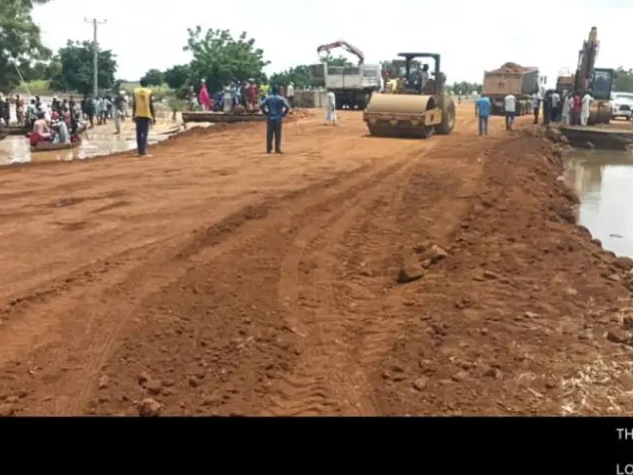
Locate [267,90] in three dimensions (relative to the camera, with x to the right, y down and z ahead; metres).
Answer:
(-2.39, -7.21, 36.71)

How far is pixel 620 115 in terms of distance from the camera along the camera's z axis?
33997 millimetres

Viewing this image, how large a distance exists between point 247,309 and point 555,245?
3699mm

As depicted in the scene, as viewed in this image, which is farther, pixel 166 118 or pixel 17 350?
pixel 166 118

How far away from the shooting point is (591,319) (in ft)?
17.8

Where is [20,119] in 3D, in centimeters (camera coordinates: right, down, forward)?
(-1387, -553, 3517)

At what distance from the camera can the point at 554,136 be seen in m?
25.3

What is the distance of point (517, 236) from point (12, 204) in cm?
629

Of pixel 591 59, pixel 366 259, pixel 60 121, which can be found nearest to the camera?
pixel 366 259

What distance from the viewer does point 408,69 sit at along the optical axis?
24.5 meters

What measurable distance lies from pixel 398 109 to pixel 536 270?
14649 millimetres

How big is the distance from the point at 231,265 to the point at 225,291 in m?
0.80

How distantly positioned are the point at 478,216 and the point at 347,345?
5.10 metres

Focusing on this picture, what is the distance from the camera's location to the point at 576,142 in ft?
85.5

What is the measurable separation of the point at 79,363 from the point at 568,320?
3361mm

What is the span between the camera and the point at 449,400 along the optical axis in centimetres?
400

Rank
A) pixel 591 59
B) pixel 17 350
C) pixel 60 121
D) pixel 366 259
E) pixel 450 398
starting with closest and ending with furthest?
pixel 450 398, pixel 17 350, pixel 366 259, pixel 60 121, pixel 591 59

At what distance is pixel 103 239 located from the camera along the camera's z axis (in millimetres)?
7704

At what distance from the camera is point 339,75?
125ft

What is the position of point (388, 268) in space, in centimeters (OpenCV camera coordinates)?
(68, 30, 708)

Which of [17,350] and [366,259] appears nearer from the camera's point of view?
[17,350]

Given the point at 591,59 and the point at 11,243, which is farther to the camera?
the point at 591,59

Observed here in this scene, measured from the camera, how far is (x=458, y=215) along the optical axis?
9565 mm
